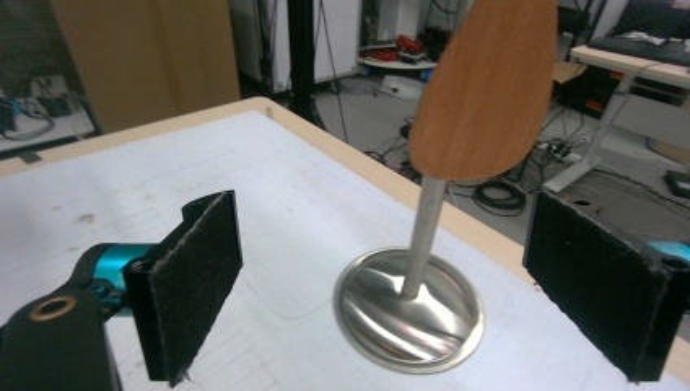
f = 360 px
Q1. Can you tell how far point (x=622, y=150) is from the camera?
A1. about 1.982 m

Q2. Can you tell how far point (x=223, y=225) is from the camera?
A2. about 0.090 m

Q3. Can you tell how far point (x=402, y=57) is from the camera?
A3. about 2.804 m

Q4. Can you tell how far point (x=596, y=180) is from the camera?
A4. about 1.732 m

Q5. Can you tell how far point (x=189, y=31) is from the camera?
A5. about 1.730 m

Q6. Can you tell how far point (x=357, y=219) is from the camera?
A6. about 0.457 m

